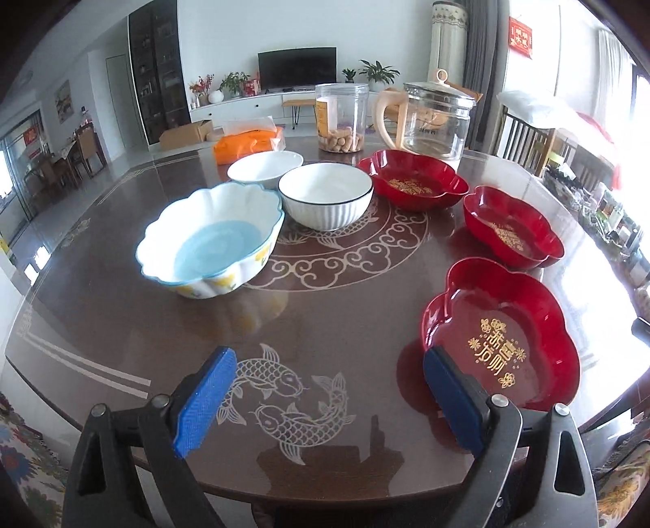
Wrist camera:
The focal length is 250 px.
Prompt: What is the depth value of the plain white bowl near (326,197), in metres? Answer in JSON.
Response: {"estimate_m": 0.318}

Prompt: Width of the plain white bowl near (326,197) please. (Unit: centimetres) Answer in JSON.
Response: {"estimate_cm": 9.7}

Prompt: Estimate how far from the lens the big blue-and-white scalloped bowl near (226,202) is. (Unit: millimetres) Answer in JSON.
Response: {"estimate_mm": 308}

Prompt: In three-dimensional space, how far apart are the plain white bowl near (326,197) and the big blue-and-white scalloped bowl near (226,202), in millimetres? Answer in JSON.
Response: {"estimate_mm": 135}

